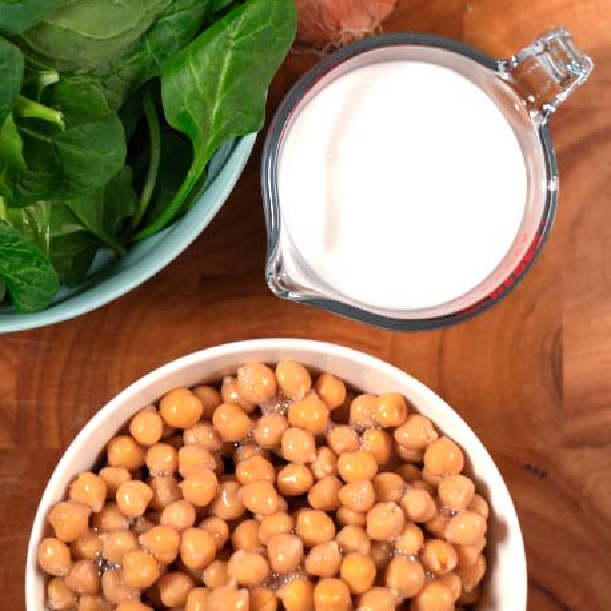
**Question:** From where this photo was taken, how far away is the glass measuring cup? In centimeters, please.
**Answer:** 60.8 cm

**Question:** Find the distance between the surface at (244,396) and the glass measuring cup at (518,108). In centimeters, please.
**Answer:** 13.1 cm

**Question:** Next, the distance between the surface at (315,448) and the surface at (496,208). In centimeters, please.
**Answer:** 9.8 cm

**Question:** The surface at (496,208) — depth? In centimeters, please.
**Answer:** 59.8 cm

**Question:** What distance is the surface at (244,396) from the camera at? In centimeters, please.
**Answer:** 60.2 cm

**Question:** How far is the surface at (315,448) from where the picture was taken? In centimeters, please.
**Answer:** 60.0 cm

